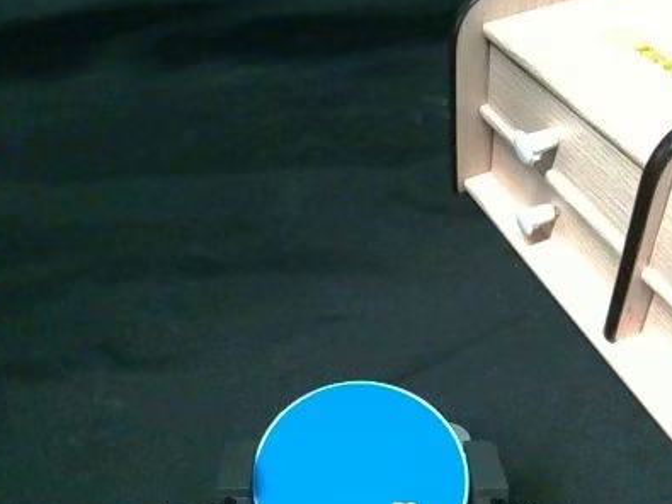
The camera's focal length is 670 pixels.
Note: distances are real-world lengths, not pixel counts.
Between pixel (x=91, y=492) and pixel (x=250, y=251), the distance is 125 millimeters.
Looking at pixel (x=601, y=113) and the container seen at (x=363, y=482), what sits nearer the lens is the container seen at (x=363, y=482).
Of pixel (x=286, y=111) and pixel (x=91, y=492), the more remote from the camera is pixel (x=286, y=111).
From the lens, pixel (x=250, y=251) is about 312 millimeters away.
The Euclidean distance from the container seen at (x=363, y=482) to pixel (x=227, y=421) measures 112 millimeters.
